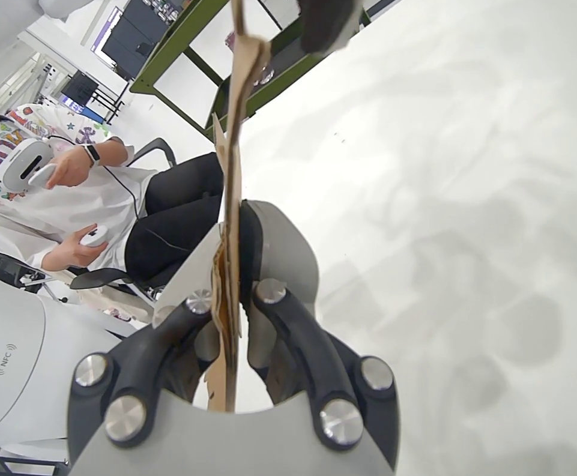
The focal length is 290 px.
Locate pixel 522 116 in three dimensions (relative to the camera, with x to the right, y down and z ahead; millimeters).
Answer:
(195, -101, 248)

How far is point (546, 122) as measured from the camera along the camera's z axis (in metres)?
0.235

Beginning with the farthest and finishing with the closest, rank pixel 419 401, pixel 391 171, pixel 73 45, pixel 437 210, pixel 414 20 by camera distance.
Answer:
pixel 73 45 > pixel 414 20 > pixel 391 171 > pixel 437 210 > pixel 419 401

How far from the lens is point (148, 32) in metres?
3.109

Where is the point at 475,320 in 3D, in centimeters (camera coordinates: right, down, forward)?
(13.0, 5.8, 21.8)

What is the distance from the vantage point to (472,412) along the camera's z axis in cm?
19.8

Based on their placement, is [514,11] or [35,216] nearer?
[514,11]

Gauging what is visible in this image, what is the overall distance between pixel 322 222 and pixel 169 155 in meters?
0.760

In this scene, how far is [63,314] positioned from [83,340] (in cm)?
5.5

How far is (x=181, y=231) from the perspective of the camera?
723mm

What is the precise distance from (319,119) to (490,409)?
37.4 centimetres

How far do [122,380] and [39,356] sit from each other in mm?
439

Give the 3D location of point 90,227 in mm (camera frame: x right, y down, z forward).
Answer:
(-557, -27, 726)

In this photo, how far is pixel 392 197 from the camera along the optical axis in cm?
30.0

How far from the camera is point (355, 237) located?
1.010ft

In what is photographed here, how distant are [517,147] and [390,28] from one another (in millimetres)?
276

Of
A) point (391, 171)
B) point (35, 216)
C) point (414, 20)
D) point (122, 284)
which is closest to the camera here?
point (391, 171)

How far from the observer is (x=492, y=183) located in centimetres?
24.5

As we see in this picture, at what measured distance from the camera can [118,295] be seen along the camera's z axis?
93.9 centimetres

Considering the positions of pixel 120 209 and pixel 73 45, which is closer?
pixel 120 209

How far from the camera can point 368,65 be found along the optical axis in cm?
39.8

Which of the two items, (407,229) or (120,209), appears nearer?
(407,229)

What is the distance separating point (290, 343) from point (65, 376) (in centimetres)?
46.8
